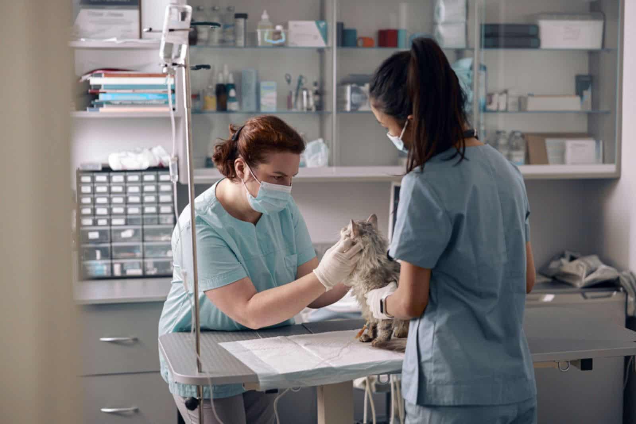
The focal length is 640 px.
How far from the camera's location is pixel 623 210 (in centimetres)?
330

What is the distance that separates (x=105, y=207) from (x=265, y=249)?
1422mm

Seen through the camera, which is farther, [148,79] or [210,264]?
[148,79]

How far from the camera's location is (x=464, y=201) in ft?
4.05

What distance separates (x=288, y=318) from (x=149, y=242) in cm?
149

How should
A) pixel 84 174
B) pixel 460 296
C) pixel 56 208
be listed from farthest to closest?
pixel 84 174 > pixel 460 296 > pixel 56 208

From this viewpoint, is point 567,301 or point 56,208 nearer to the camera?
point 56,208

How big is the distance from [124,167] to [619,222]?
2.49m

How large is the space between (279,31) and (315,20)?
18 centimetres

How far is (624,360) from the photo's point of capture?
10.3 feet

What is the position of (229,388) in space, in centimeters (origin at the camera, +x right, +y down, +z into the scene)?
(-22, 44, 161)

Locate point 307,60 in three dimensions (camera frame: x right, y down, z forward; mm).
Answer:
(-54, -744, 3158)

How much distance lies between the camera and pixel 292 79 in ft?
10.4

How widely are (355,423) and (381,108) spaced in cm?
235

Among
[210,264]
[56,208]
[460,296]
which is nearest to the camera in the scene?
[56,208]

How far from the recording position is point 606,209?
3438 millimetres

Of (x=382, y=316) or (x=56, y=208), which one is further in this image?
(x=382, y=316)

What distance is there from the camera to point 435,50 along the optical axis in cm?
124

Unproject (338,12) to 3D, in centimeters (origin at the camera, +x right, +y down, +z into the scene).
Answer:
(10, -97, 313)

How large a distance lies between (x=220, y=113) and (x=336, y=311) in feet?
3.65

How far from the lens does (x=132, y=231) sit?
9.77ft

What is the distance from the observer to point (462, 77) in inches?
126

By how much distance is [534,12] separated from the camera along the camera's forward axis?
10.7ft
